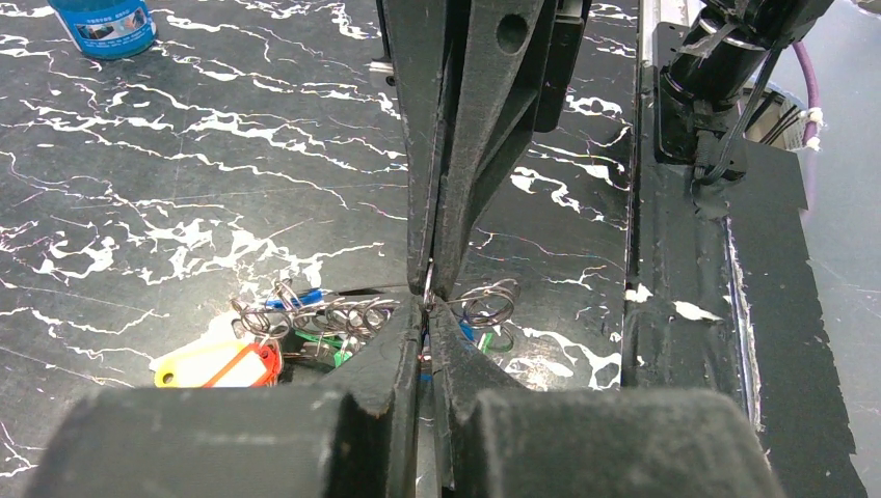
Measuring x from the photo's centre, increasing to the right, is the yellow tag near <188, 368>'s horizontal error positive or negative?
Negative.

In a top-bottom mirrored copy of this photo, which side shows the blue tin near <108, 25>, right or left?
Left.

